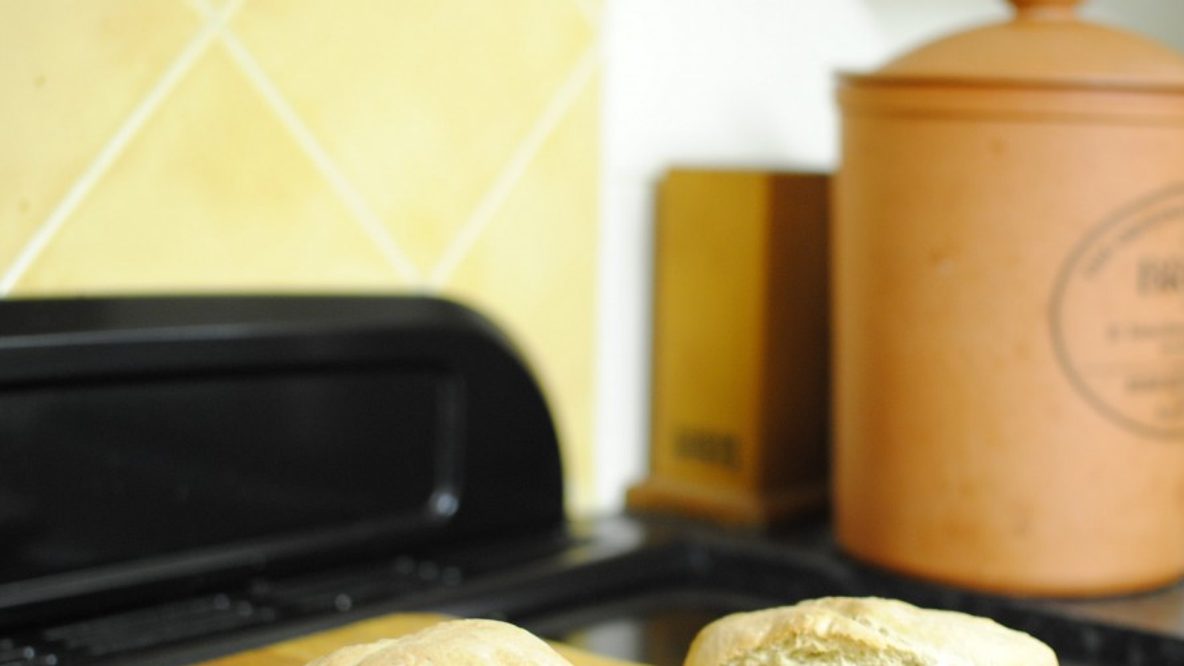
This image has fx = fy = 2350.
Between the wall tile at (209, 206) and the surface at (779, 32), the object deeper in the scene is the surface at (779, 32).
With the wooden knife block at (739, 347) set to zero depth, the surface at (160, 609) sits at -0.2 m.
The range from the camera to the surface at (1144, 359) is 1.2 m.
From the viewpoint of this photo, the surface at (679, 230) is 1.4 m away.
